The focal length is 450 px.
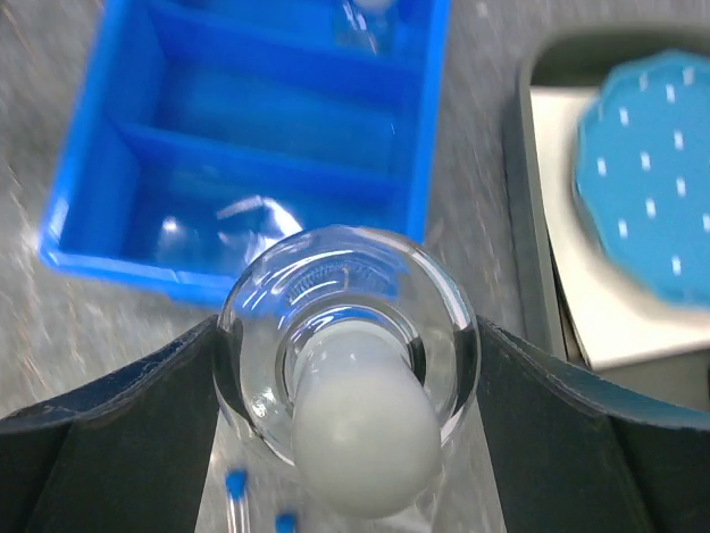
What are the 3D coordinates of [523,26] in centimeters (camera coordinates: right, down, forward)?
(15.0, -21.4, 39.3)

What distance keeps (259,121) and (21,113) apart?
16.6 cm

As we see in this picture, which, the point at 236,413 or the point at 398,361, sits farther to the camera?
the point at 236,413

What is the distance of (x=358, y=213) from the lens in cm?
33.1

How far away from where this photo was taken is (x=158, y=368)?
0.099 m

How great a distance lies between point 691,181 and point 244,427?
371 millimetres

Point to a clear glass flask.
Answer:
[349, 344]

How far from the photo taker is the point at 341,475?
7.3 cm

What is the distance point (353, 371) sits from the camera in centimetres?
8.2

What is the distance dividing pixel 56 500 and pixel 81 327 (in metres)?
0.274

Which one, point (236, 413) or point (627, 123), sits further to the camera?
point (627, 123)

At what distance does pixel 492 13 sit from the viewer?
0.390 meters

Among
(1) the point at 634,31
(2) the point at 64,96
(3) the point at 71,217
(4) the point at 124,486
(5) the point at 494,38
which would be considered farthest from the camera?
(5) the point at 494,38

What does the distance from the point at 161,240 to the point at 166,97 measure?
0.352 ft

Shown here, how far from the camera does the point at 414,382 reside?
84 millimetres

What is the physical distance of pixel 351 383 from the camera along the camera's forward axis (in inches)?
3.13

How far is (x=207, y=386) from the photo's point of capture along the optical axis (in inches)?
4.89

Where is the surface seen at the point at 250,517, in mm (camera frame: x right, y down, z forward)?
(-70, 169, 296)
